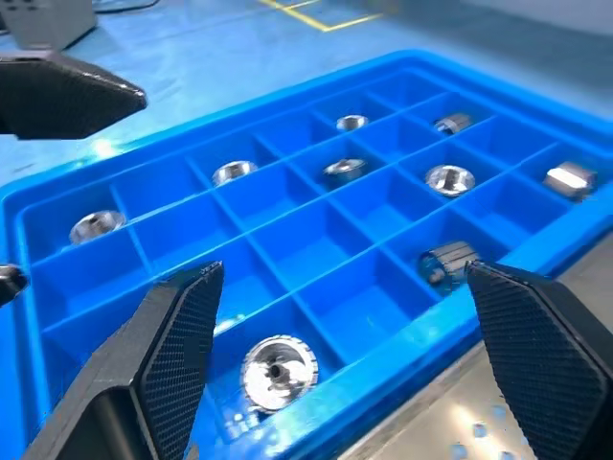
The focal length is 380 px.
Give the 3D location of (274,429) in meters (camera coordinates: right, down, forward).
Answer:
(-0.010, 0.071, 0.134)

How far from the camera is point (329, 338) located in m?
0.173

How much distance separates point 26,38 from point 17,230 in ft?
1.535

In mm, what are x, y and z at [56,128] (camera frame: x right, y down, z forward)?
(-95, -40, 144)

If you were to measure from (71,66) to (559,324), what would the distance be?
167mm

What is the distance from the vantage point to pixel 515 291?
82 mm

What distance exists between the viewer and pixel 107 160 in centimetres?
25.2

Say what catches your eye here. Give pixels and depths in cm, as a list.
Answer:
- roller (278, 369): 18.1 cm

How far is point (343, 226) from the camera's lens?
9.40 inches

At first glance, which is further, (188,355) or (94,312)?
(94,312)

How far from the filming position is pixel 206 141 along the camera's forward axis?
0.283m

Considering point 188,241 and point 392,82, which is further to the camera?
point 392,82

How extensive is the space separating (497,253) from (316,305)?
4.19 inches

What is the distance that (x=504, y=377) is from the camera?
8.6cm

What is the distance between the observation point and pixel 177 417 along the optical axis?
71mm

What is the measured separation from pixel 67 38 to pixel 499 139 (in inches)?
24.24

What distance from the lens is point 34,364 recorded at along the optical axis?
6.32 inches

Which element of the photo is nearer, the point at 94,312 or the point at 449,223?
the point at 94,312
